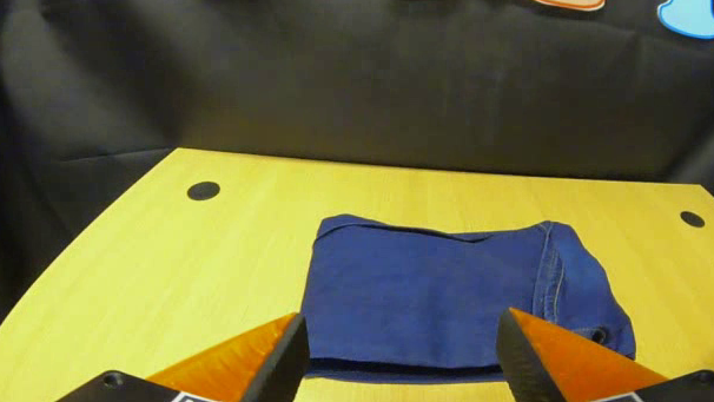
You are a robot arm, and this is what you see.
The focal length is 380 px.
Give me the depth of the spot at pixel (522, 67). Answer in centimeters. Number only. 45.8
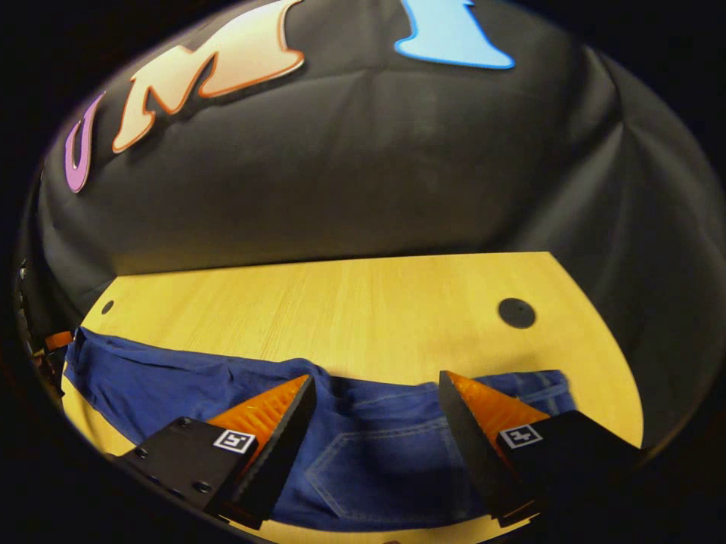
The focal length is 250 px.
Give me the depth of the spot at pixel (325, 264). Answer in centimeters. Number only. 38.9
